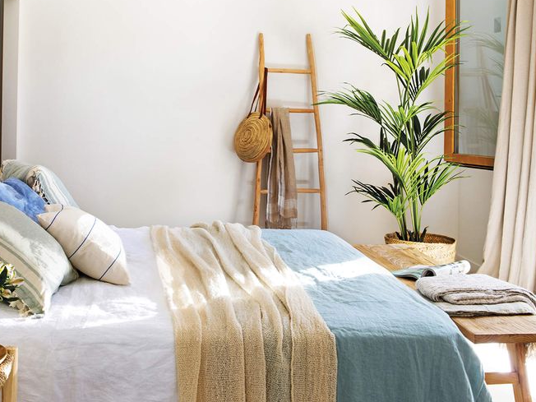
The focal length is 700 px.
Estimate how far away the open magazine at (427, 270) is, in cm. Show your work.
Edge pixels: (393, 275), (470, 266)
Real span ≈ 32.2 cm
Span in the image = sqrt((470 - 393)^2 + (275 - 266)^2) = 78 px
Distance from the camera = focal length * real span / span in the image = 700 * 32.2 / 78 = 289.0 cm
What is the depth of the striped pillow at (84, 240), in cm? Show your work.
Edge pixels: (57, 204), (121, 286)
Real span ≈ 37.7 cm
Span in the image = sqrt((121 - 57)^2 + (286 - 204)^2) = 104 px
Distance from the camera = focal length * real span / span in the image = 700 * 37.7 / 104 = 253.8 cm
